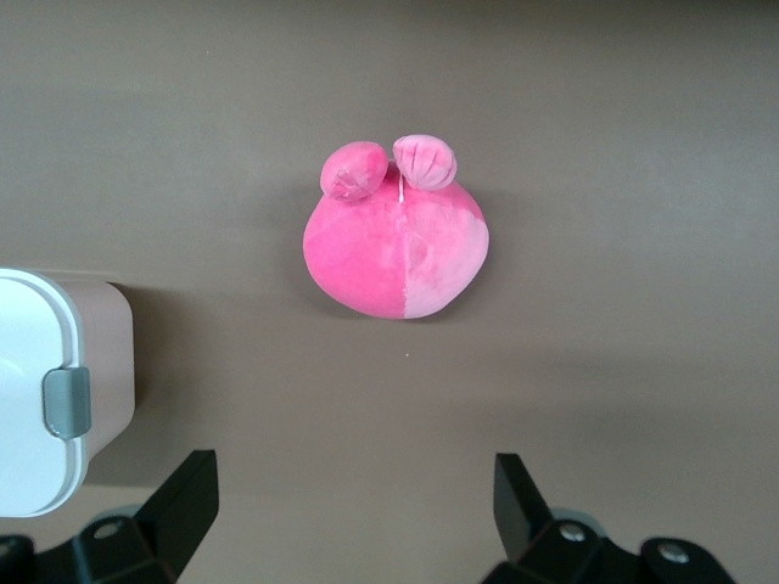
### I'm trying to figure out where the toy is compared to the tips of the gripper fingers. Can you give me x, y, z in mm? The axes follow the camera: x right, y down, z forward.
14, -110, 255

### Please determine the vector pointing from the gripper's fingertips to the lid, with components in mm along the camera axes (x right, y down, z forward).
-305, 15, 259

